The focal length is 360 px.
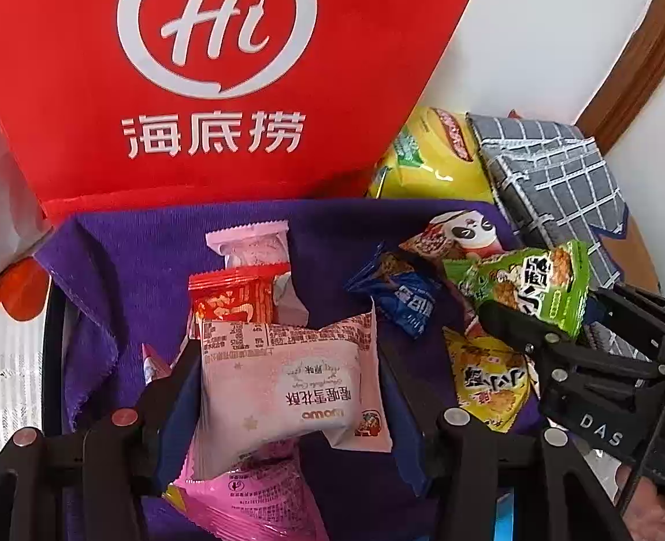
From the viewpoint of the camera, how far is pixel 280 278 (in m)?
0.179

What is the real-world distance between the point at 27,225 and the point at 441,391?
303mm

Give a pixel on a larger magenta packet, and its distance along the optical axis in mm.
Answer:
(261, 509), 115 mm

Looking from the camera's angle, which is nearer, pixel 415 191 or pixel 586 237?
pixel 415 191

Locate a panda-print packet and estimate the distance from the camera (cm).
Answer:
(460, 232), 23.0 cm

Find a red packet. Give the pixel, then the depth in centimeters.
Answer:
[234, 298], 16.6 centimeters

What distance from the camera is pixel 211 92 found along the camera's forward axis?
0.143 m

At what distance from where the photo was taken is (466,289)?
0.597 feet

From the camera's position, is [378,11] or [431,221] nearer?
[378,11]

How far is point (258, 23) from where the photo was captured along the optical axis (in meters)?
0.119

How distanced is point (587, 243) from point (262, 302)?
0.359 m

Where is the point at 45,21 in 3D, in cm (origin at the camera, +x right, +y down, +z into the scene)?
(-10.8, -9.8, 7.7)

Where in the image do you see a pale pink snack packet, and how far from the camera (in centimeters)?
(285, 387), 9.6 centimeters

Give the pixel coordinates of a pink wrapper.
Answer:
[250, 246]

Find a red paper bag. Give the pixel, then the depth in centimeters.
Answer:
(210, 29), 11.5 centimeters

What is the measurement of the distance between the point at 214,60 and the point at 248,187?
8.8cm

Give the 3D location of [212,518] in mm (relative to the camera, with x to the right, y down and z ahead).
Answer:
(-49, 110, 122)

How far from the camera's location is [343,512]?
16.5 cm

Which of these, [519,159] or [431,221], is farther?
[519,159]

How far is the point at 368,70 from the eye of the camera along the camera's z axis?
156mm

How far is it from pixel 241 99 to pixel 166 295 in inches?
4.89

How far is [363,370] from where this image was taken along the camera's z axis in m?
0.107

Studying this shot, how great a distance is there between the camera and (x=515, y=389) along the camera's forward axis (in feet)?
0.604
